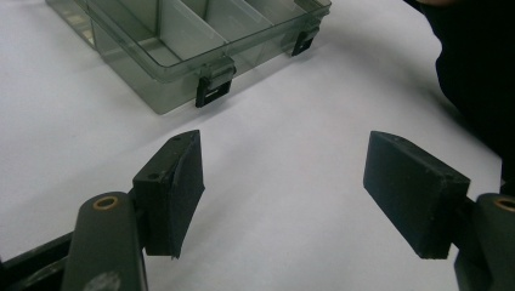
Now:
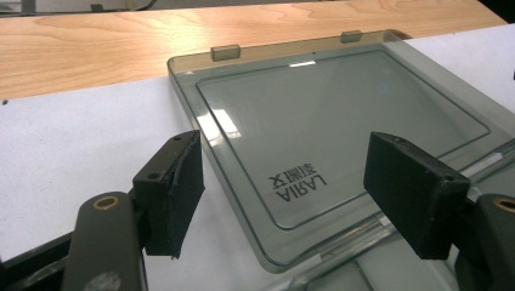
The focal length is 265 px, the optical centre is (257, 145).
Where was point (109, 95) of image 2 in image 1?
out of view
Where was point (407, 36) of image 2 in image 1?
out of view
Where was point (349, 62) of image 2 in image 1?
out of view
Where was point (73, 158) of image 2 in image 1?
out of view
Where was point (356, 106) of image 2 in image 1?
out of view
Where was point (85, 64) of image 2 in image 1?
out of view
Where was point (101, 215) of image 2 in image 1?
on the gripper
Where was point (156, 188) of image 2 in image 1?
on the gripper
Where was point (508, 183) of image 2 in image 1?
out of view
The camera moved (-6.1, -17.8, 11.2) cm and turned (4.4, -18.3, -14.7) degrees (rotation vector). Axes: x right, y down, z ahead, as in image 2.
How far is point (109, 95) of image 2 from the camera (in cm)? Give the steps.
Match in image 1: out of view, so can't triangulate
Depth by eye ≈ 15.2 cm
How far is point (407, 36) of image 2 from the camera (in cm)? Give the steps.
Match in image 1: out of view, so can't triangulate
Depth by eye ≈ 31.1 cm
